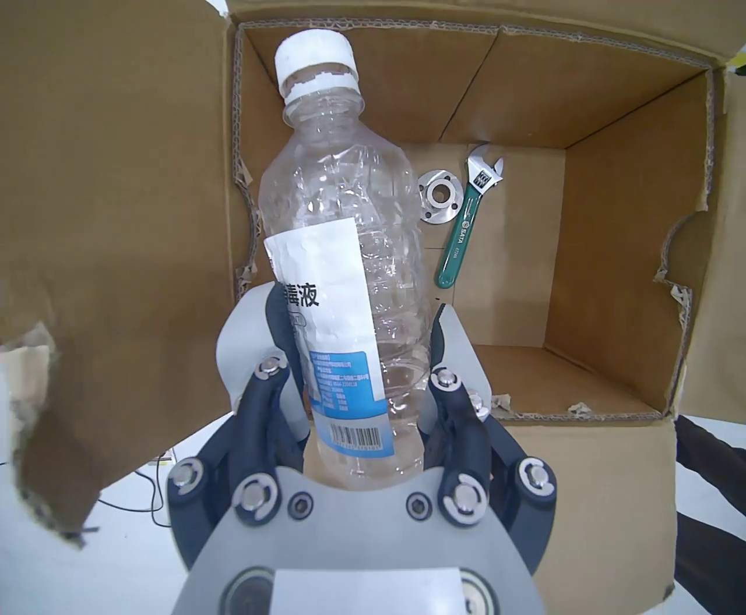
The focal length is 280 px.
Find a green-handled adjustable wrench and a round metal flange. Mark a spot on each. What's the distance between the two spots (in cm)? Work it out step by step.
Green-handled adjustable wrench: at (468, 215), depth ~ 29.4 cm
Round metal flange: at (442, 196), depth ~ 29.9 cm
Offset across the image ~ 3.4 cm
Depth offset = 29.9 - 29.4 = 0.5 cm
Straight-line distance = sqrt(offset across the image**2 + depth offset**2) = sqrt(3.4**2 + 0.5**2) = 3.4 cm
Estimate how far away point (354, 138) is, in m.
0.09
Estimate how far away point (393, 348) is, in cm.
10.3
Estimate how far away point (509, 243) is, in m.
0.31
